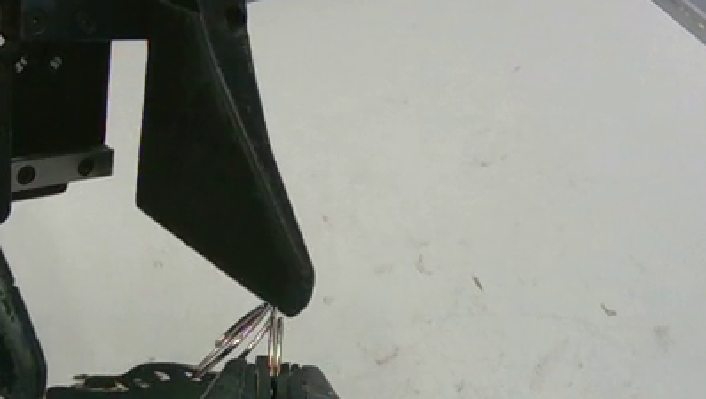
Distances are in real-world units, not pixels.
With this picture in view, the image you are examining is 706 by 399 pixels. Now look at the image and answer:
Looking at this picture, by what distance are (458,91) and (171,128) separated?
52.3 cm

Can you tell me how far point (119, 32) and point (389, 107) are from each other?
488mm

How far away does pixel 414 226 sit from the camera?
596 mm

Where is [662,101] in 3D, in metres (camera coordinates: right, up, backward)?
(0.274, 0.084, -0.723)

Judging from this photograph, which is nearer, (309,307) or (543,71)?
(309,307)

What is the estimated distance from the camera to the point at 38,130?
0.707 feet

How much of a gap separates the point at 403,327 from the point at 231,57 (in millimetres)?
354

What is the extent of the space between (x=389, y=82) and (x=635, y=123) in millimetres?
216

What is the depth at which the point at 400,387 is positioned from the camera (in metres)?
0.50

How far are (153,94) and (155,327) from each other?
0.33 m

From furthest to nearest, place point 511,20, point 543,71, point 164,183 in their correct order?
point 511,20 → point 543,71 → point 164,183

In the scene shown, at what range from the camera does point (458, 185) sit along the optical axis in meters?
0.63

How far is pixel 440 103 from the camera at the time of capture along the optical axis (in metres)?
0.70

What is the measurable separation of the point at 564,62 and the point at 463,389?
37.5 cm

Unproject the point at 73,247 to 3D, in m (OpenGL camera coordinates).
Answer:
(-0.208, -0.035, -0.556)

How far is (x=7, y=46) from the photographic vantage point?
194 millimetres

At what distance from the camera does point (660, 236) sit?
0.61 m

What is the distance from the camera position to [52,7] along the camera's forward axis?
0.643ft

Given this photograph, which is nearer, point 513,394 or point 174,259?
point 513,394

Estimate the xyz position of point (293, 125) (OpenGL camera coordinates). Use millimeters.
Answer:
(-52, 62, -666)

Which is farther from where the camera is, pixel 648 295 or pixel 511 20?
pixel 511 20

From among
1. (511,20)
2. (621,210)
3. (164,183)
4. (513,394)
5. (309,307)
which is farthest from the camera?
(511,20)

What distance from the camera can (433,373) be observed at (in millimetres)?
506
